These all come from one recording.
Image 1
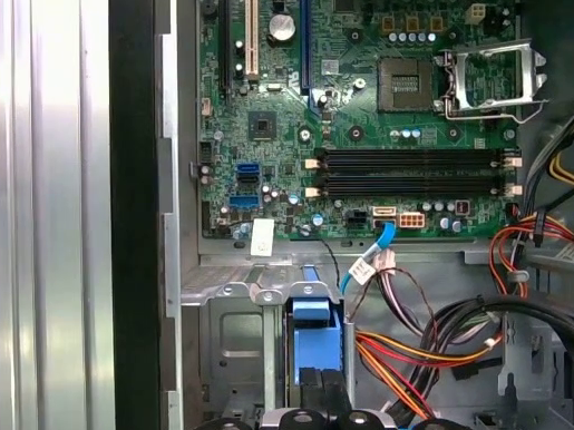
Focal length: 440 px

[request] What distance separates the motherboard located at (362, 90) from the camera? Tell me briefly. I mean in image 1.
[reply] Roughly 33.6 centimeters from the viewpoint.
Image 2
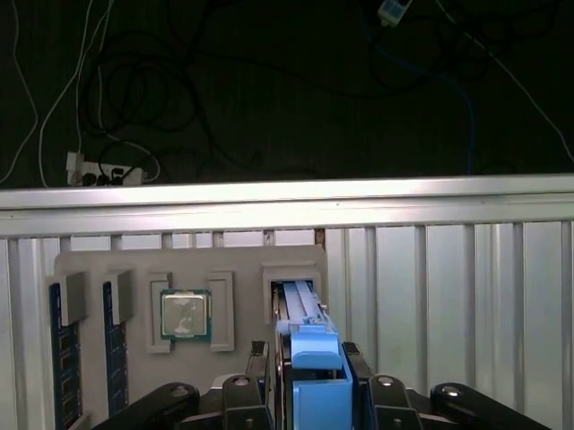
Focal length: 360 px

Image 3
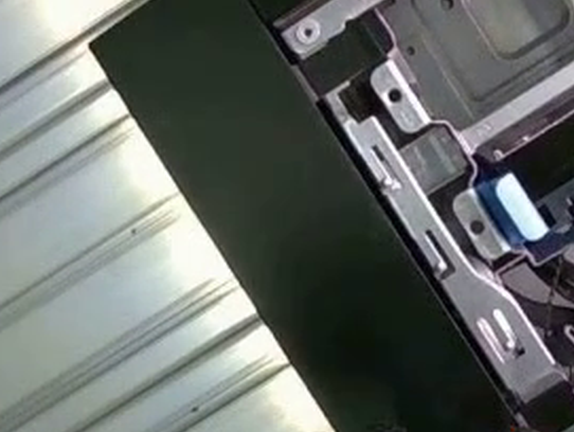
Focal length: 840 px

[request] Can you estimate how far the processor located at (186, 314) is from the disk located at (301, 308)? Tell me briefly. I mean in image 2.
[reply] That's roughly 11.2 centimeters.
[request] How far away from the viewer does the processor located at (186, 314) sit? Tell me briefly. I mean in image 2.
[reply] Looks like 25.7 centimeters.
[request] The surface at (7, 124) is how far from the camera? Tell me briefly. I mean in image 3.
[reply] It's 38.4 centimeters away.
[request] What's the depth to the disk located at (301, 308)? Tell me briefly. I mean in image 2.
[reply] 18.2 centimeters, roughly.
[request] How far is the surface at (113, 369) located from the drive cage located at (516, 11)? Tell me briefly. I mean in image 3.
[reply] Looks like 23.4 centimeters.
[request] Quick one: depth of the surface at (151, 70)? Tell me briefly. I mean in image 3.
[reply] 18.7 centimeters or so.
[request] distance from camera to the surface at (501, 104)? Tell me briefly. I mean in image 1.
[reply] I'd estimate 31.7 centimeters.
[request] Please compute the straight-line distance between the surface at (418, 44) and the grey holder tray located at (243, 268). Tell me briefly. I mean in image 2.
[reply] It comes to 111.3 centimeters.
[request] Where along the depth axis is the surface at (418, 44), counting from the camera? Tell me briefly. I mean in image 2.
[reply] The camera is 110.3 centimeters from the surface at (418, 44).
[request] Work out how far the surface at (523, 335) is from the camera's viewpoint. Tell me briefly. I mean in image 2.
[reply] The surface at (523, 335) sits about 28.4 centimeters away.
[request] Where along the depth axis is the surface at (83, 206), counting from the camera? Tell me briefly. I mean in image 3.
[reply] I'd say 38.3 centimeters.
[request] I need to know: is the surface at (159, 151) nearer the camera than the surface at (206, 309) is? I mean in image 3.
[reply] yes
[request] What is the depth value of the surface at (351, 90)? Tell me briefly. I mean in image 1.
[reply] 33.6 centimeters or so.
